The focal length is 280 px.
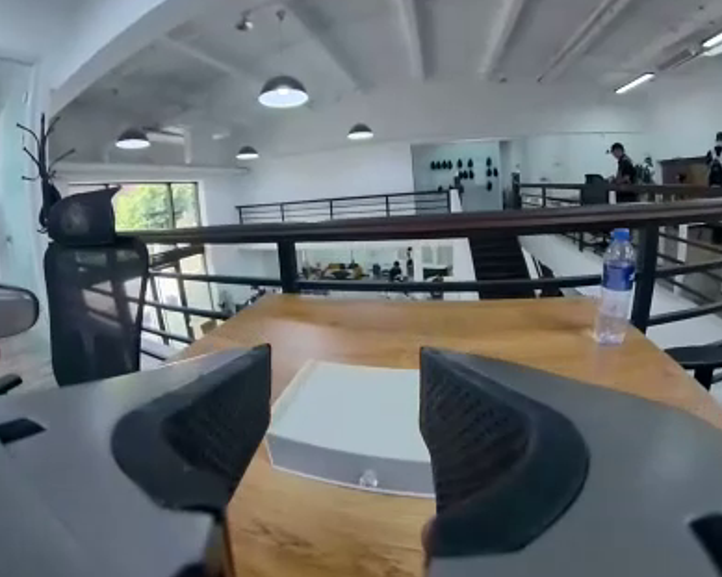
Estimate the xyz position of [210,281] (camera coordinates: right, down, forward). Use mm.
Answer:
(-694, -10, 1210)

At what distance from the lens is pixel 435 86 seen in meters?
4.787

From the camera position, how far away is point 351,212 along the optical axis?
21.214 feet

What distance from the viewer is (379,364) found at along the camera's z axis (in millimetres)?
550

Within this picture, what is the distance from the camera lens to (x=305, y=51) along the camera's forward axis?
3346 mm

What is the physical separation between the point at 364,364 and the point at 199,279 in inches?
41.07

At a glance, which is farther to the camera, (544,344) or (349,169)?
(349,169)

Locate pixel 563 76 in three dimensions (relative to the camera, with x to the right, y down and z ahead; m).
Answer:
(4.420, -4.133, 3.997)

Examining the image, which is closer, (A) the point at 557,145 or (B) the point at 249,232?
(B) the point at 249,232

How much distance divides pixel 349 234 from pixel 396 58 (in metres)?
5.118

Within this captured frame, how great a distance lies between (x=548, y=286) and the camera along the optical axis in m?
0.829

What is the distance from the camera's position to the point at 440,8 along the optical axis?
2589 millimetres

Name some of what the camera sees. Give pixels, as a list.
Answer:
- small round knob (364, 481)

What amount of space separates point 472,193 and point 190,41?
6.150 meters

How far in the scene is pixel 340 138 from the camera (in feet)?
18.790

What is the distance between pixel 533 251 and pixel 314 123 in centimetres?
544.7

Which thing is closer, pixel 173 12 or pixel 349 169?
pixel 173 12

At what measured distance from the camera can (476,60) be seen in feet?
13.120
